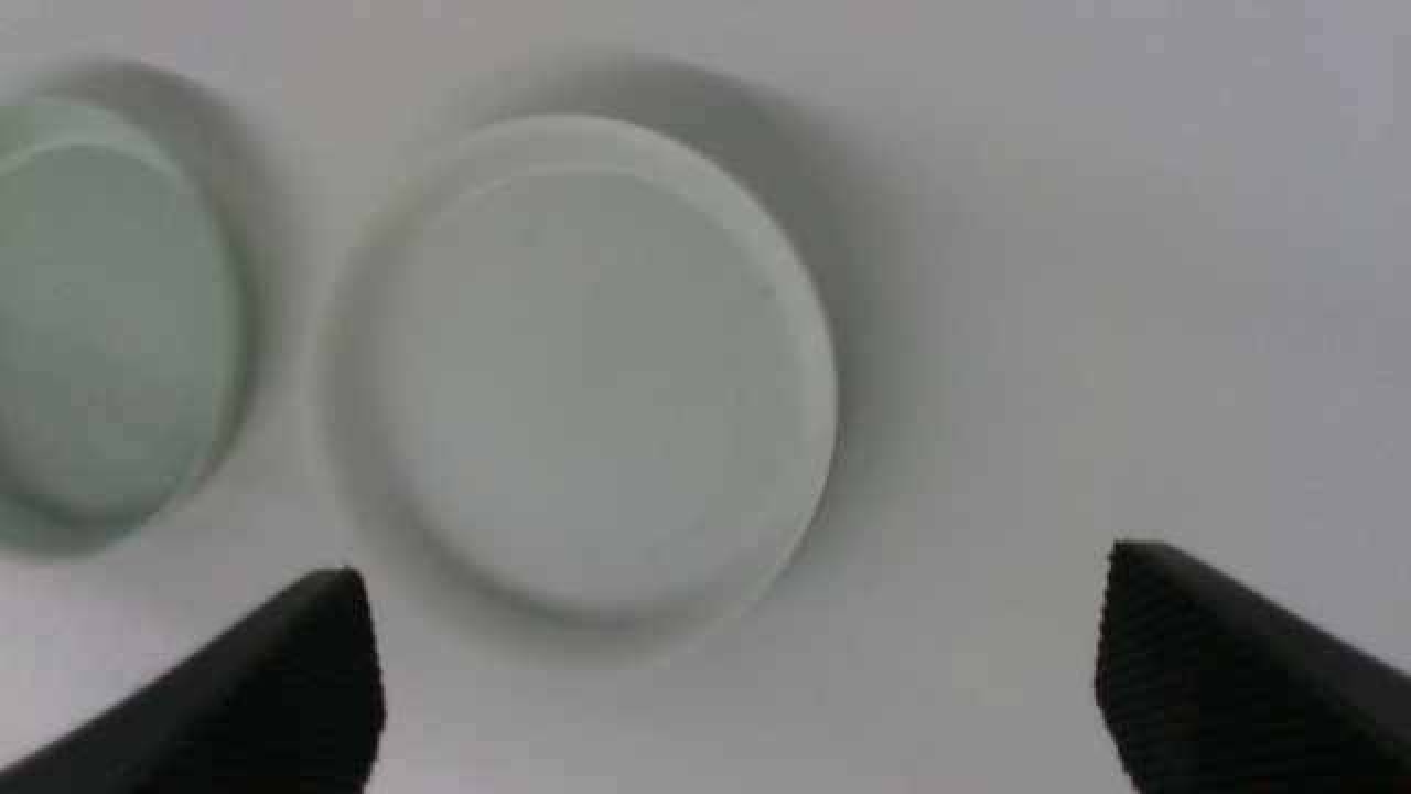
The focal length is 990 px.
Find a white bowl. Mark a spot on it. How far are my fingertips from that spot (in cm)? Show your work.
Where the fingertips would meet: pixel (752, 671), depth: about 11.9 cm
White bowl: pixel (587, 378), depth: about 33.8 cm
Ahead = object depth - fingertip depth = 33.8 - 11.9 = 21.9 cm
Right of the fingertips: about -4.2 cm
Down from the fingertips: about -4.0 cm
Distance = sqrt(ahead^2 + right^2 + down^2) = sqrt(21.9^2 + (-4.2)^2 + (-4.0)^2) = 22.7 cm
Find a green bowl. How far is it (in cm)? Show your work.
Pixel: (100, 309)
Opposite edges: (127, 120), (127, 534)
Size in the image = 534 - 120 = 414 px
True size: about 16.2 cm
Depth = focal length * true size / size in the image = 990 * 16.2 / 414 = 38.7 cm
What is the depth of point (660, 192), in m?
0.331
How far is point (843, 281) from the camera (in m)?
0.316
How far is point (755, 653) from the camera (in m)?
0.323
